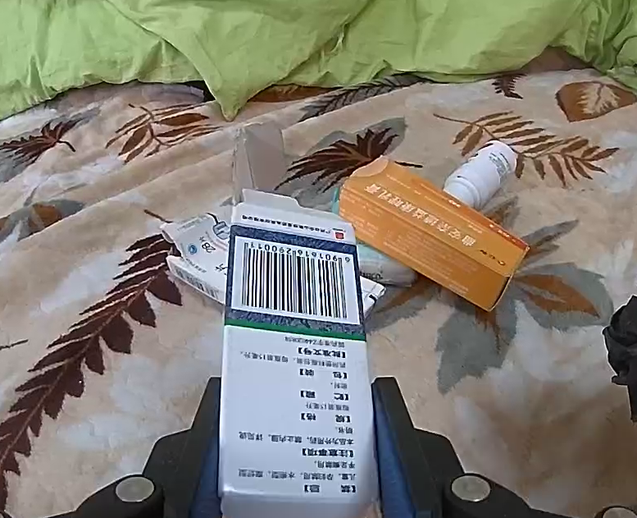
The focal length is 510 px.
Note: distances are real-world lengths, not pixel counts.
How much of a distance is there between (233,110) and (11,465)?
0.41 metres

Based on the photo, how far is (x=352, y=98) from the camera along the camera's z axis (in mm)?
528

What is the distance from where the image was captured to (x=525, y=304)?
25.7 centimetres

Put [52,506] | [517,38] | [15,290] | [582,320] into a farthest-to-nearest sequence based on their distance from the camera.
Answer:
[517,38], [15,290], [582,320], [52,506]

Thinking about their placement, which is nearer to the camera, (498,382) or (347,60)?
(498,382)

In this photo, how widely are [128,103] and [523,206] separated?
0.44 metres

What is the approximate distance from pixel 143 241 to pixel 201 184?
0.08 metres

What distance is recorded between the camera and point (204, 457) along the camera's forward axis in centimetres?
8.7

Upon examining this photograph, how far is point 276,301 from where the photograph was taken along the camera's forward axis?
0.12 metres

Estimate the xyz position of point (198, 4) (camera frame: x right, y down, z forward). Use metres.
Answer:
(-0.128, -0.276, 0.487)

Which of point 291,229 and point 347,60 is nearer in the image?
point 291,229

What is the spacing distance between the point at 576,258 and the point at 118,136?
0.43 meters

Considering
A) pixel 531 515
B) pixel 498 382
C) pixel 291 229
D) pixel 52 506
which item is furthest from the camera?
pixel 498 382

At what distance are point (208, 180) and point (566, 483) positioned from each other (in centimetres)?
31.9

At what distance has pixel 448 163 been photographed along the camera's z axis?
1.272 feet

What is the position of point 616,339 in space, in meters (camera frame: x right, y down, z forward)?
(0.091, 0.024, 0.133)

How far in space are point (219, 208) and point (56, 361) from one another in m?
0.16

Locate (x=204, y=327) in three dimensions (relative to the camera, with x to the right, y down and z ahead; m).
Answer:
(-0.059, 0.036, 0.256)

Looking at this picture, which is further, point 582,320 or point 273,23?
point 273,23

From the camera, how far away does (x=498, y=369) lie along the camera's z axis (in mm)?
222

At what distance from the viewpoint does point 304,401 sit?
104 mm

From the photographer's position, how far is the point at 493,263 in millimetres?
241

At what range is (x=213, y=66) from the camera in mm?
488
